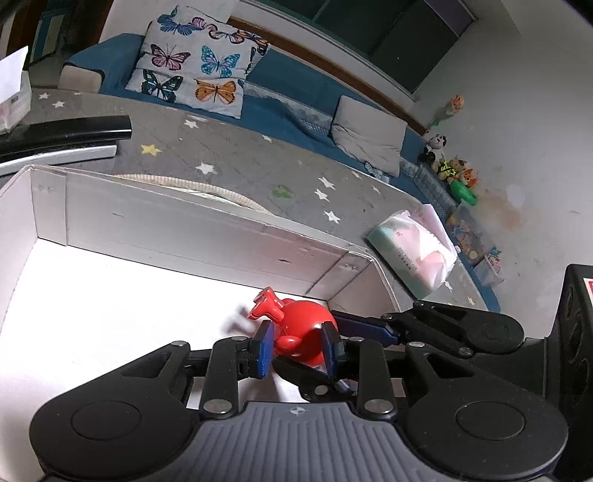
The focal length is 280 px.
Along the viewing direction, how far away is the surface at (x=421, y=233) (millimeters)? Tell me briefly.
Along the camera's viewing axis, the surface at (x=421, y=233) is 352 mm out.

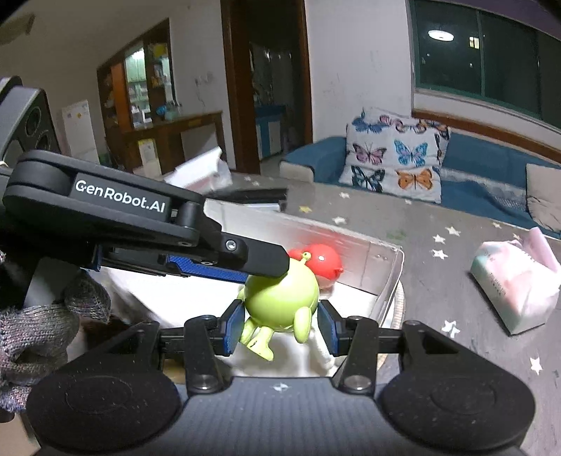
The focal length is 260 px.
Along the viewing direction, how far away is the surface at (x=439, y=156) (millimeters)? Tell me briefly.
Along the camera's viewing axis, the surface at (x=439, y=156) is 1349 mm out.

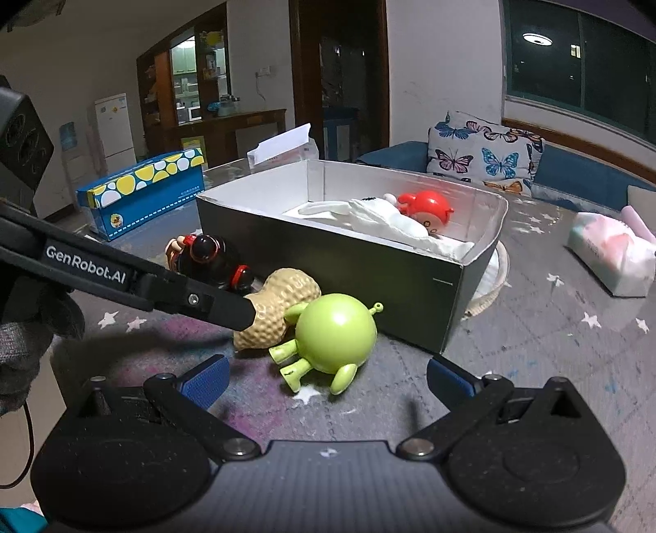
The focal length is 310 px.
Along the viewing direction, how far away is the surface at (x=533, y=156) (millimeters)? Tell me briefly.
Along the camera's viewing axis, the surface at (x=533, y=156) is 1286 mm out.

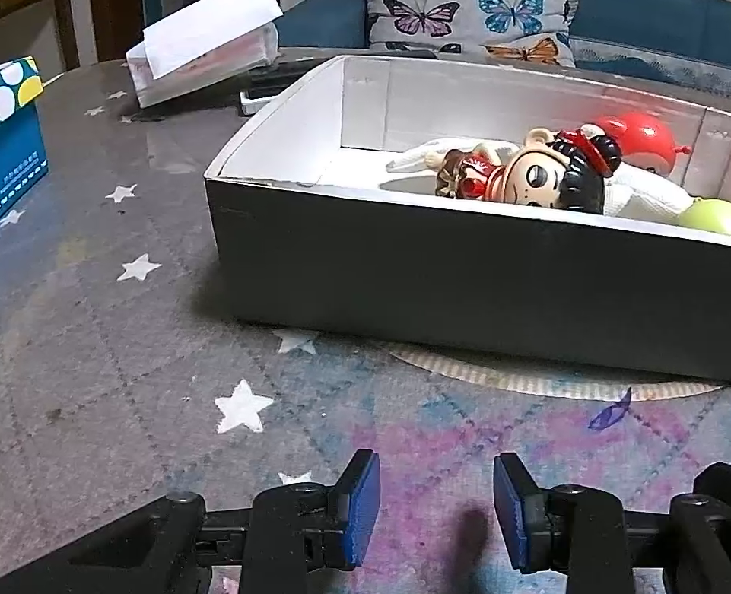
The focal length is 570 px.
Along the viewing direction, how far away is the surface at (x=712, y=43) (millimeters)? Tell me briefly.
Along the camera's viewing axis, the surface at (x=712, y=43) is 1590 mm out.

